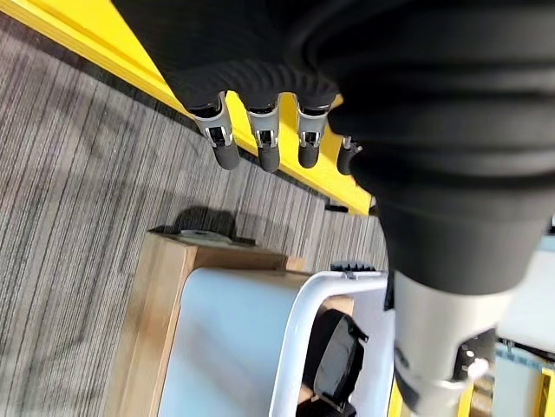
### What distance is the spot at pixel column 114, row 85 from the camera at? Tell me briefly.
Maybe 51.4 cm.

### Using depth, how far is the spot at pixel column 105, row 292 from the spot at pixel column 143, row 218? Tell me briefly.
Close to 16.4 cm.

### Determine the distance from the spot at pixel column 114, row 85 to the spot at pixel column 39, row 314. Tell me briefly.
The distance is about 44.3 cm.

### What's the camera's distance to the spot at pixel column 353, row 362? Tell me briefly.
Maybe 45.0 cm.

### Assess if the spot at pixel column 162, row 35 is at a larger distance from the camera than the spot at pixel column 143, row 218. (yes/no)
No.

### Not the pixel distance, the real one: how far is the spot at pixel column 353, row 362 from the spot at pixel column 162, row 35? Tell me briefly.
It comes to 49.3 cm.

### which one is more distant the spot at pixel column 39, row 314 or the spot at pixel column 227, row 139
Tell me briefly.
The spot at pixel column 39, row 314 is deeper.

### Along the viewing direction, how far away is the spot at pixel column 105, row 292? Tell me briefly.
About 55.0 cm.

